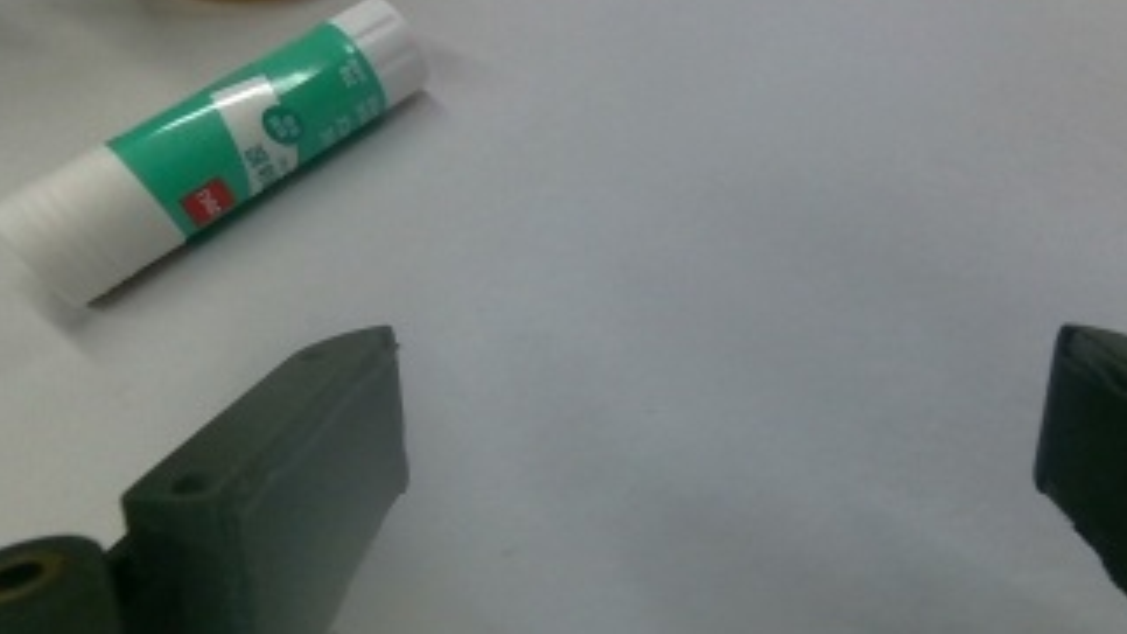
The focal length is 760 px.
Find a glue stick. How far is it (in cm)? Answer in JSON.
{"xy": [96, 218], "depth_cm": 15.4}
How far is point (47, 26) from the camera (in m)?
0.234
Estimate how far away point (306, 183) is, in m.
0.186
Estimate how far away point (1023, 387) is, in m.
0.143
